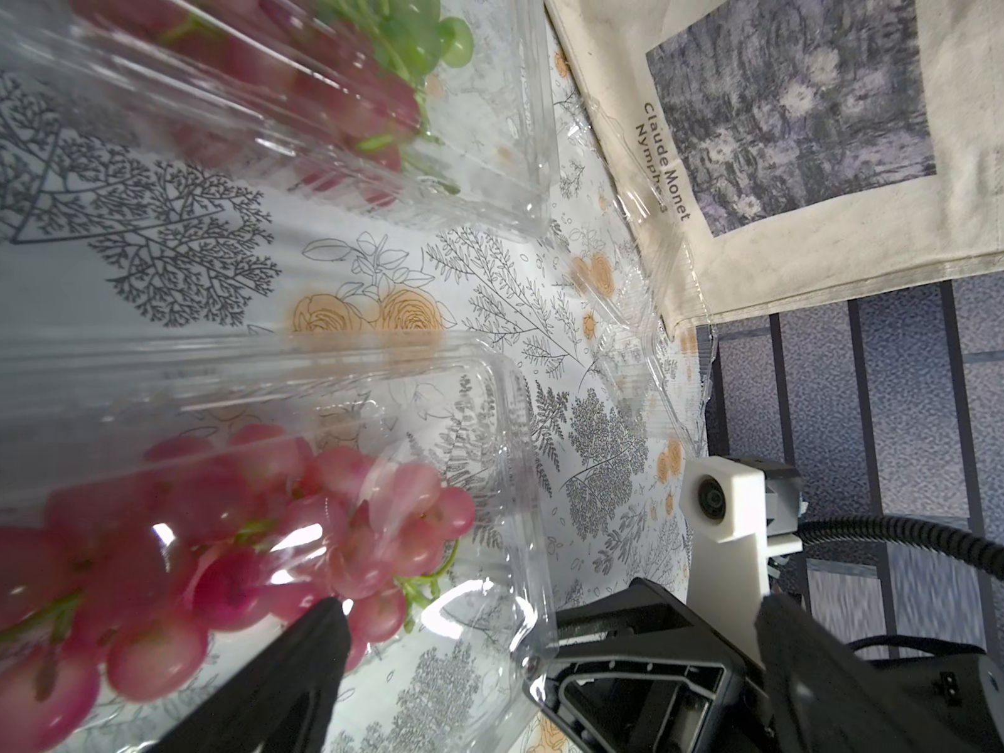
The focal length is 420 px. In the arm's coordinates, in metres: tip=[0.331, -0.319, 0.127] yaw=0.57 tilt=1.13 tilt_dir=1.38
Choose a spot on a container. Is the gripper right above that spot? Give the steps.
Container: pixel (233, 427)
Going straight down, the gripper lands at: (304, 566)
Error right in the picture ≈ -0.030 m
Error up in the picture ≈ 0.044 m
Picture right, in the arm's axes = (cos(yaw), sin(yaw)) = (cos(0.57), sin(0.57)) = (0.842, 0.540)
Picture up, in the arm's axes = (-sin(yaw), cos(yaw)) = (-0.540, 0.842)
Move = error right · picture right + error up · picture up = -0.030 · (0.842, 0.540) + 0.044 · (-0.540, 0.842) = (-0.049, 0.021) m
Goal = tip + move = (0.331, -0.319) + (-0.049, 0.021) = (0.282, -0.298) m
Distance to move = √((-0.049)² + 0.021²) = 0.053 m
Lined up (within 0.02 m)? 0.053 ≥ 0.02, so no
